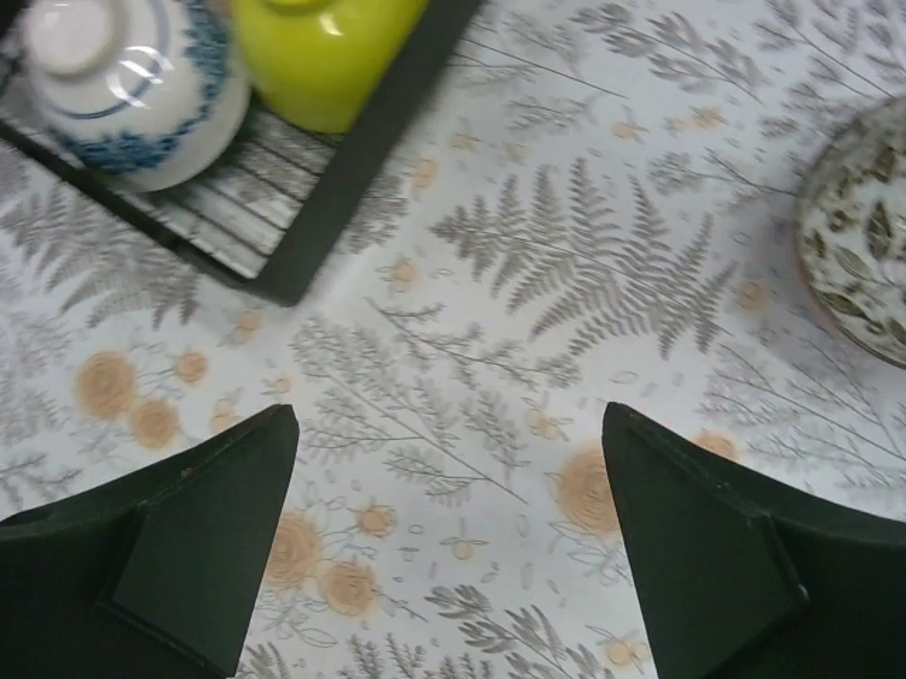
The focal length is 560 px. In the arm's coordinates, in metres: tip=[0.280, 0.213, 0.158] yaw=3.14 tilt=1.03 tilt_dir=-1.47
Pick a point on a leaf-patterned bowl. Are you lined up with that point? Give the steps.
Leaf-patterned bowl: pixel (862, 239)
Spot straight below the gripper: (497, 424)
Offset right in the image ≈ 0.175 m
Offset up in the image ≈ 0.085 m
Image right, in the arm's axes = (cos(yaw), sin(yaw)) = (cos(3.14), sin(3.14)) = (-1.000, 0.002)
Image up, in the arm's axes = (-sin(yaw), cos(yaw)) = (-0.002, -1.000)
Move = offset right × image right + offset up × image up = 0.175 × (-1.000, 0.002) + 0.085 × (-0.002, -1.000) = (-0.175, -0.085) m
Goal = tip + move = (0.280, 0.213) + (-0.175, -0.085) = (0.105, 0.128) m
Length of the move = √((-0.175)² + (-0.085)²) = 0.195 m
Lined up (within 0.02 m)? 0.195 ≥ 0.02, so no
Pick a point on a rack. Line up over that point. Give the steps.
Rack: pixel (353, 184)
Spot straight below the gripper: (497, 424)
Offset right in the image ≈ -0.064 m
Offset up in the image ≈ 0.115 m
Image right, in the arm's axes = (cos(yaw), sin(yaw)) = (cos(3.14), sin(3.14)) = (-1.000, 0.002)
Image up, in the arm's axes = (-sin(yaw), cos(yaw)) = (-0.002, -1.000)
Move = offset right × image right + offset up × image up = -0.064 × (-1.000, 0.002) + 0.115 × (-0.002, -1.000) = (0.064, -0.115) m
Goal = tip + move = (0.280, 0.213) + (0.064, -0.115) = (0.344, 0.098) m
Length of the move = √(0.064² + (-0.115)²) = 0.132 m
Already lined up (within 0.02 m)? 0.132 ≥ 0.02, so no
